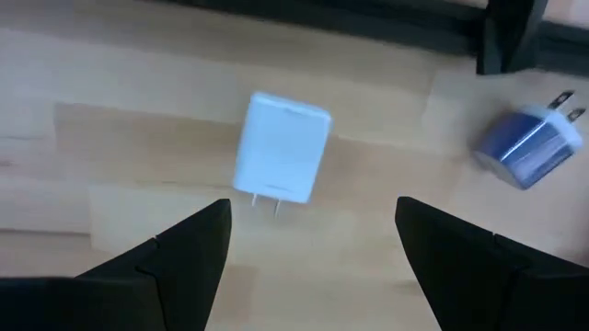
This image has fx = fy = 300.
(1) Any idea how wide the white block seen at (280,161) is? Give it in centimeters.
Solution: I'd put it at 3.7 cm.
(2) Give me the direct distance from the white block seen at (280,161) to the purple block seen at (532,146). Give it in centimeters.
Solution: About 12.3 cm, straight-line.
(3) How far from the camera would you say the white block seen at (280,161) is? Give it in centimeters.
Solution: Depth: 13.8 cm.
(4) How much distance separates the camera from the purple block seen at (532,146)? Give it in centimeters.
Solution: That's 14.5 cm.
